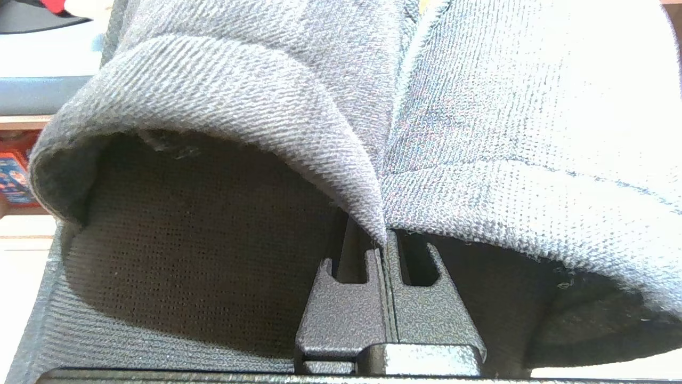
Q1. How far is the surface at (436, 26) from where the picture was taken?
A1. 5.5 inches

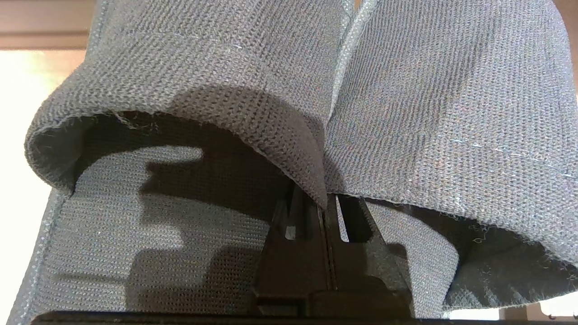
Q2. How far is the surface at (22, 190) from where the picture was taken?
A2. 27.1 inches

